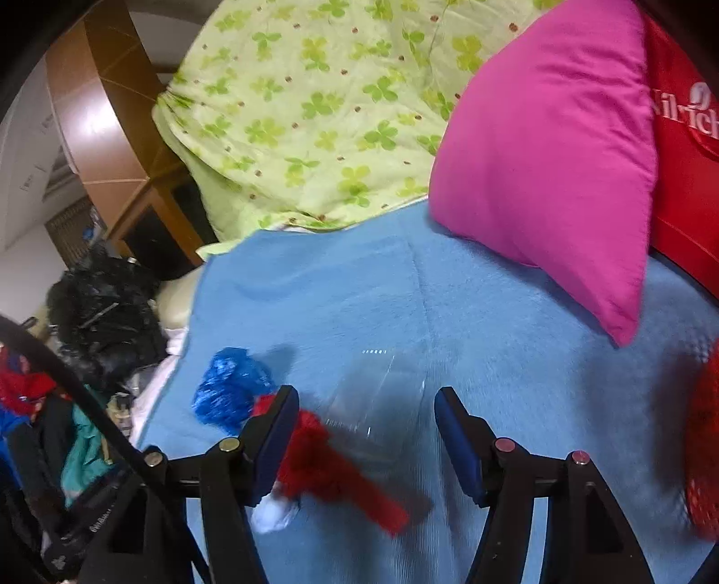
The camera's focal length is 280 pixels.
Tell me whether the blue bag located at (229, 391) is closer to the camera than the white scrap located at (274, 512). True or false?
False
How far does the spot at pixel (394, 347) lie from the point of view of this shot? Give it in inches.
The spot at pixel (394, 347) sits about 10.6 inches away.
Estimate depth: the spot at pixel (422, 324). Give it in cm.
About 27.2 centimeters from the camera.
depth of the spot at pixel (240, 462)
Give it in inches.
Somewhere near 2.8 inches.
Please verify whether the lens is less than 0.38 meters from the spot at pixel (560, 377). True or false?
True
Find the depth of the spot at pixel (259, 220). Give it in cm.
The spot at pixel (259, 220) sits about 85.2 centimeters away.
